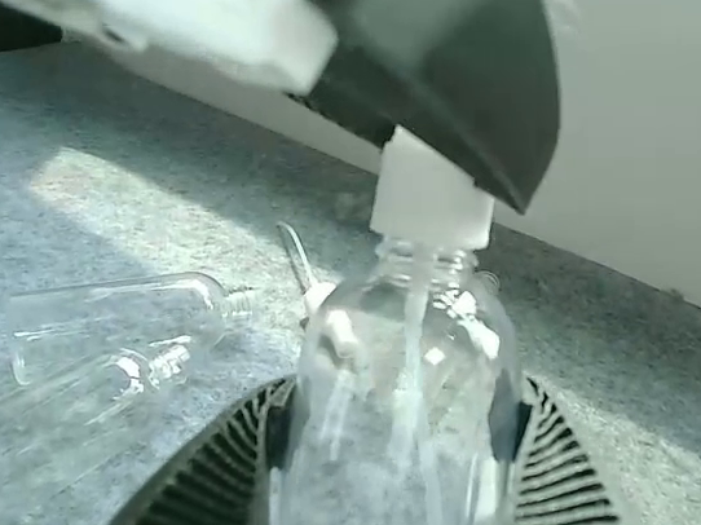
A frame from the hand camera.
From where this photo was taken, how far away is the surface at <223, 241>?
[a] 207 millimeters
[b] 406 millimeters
[b] 406 millimeters
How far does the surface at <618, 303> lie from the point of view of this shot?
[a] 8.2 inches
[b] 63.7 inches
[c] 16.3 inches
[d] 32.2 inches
[c] 16.3 inches
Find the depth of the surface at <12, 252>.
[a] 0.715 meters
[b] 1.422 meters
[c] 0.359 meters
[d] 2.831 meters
[c] 0.359 meters
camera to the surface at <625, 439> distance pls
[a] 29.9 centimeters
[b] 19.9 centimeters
[a] 29.9 centimeters
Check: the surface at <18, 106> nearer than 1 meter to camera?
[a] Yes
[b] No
[a] Yes
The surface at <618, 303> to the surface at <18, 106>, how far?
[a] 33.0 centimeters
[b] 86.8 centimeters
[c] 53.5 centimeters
[c] 53.5 centimeters
